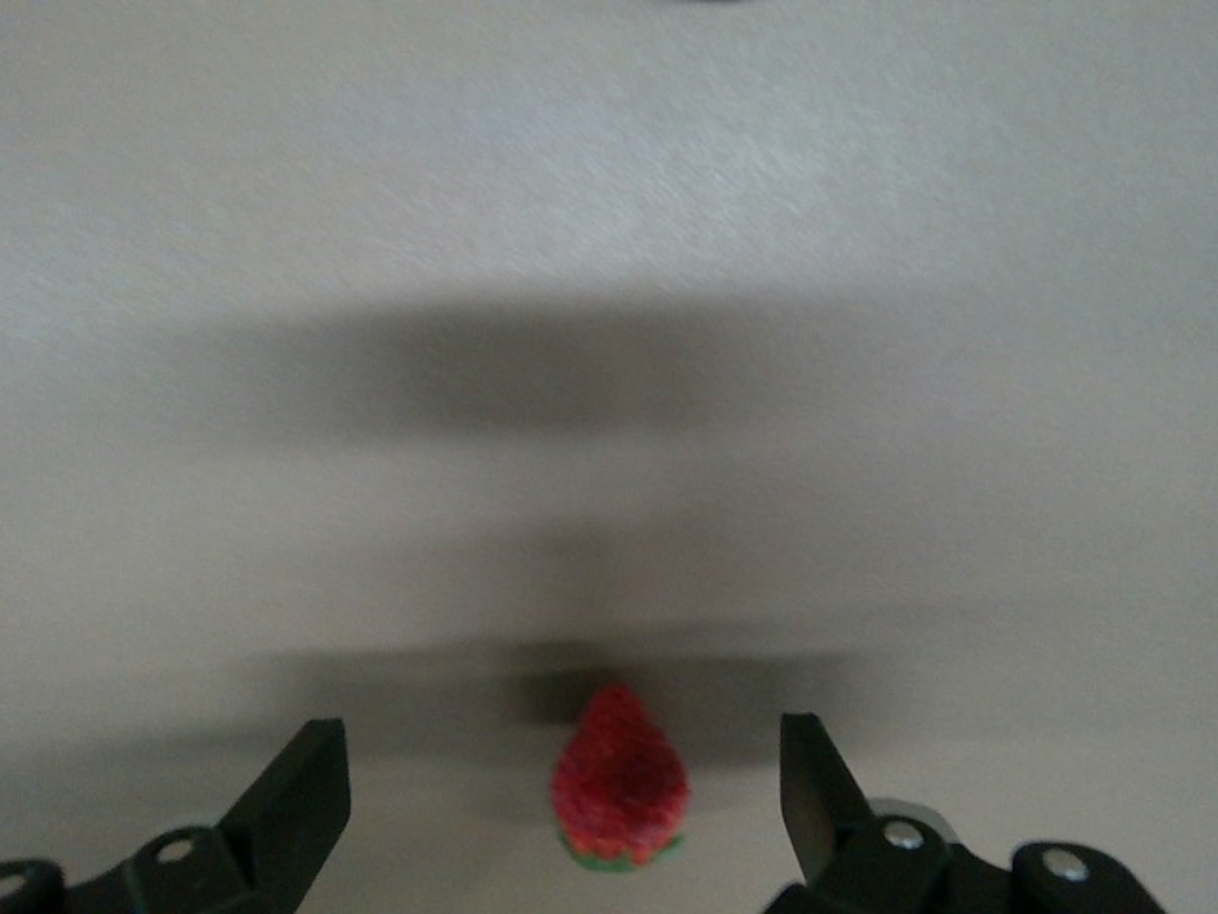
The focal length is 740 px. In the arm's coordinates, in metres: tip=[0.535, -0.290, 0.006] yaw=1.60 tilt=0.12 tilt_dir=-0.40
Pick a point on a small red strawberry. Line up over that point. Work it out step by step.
Small red strawberry: at (619, 789)
Spot straight below the gripper: (570, 699)
Gap right in the picture: about 0.012 m
Gap up in the picture: about -0.009 m
Picture right, in the arm's axes = (cos(yaw), sin(yaw)) = (cos(1.60), sin(1.60)) = (-0.029, 1.000)
Picture up, in the arm's axes = (-sin(yaw), cos(yaw)) = (-1.000, -0.029)
Move = gap right * picture right + gap up * picture up = 0.012 * (-0.029, 1.000) + (-0.009) * (-1.000, -0.029) = (0.009, 0.012) m
Target = tip + move = (0.535, -0.290) + (0.009, 0.012) = (0.544, -0.278) m
Distance to move = sqrt(0.009^2 + 0.012^2) = 0.015 m
Already lined up (within 0.02 m)? 0.015 < 0.02, so yes
